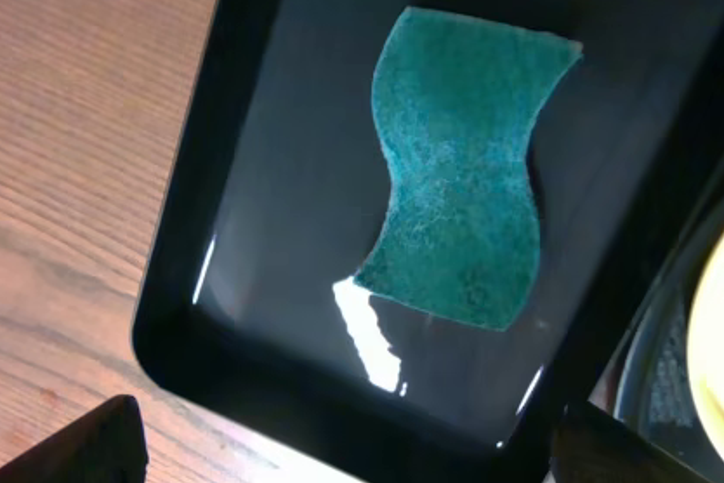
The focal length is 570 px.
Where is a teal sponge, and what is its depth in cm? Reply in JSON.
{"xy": [471, 72], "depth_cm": 20.4}
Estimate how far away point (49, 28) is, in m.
0.27
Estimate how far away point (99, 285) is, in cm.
29.7
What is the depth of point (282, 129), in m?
0.26
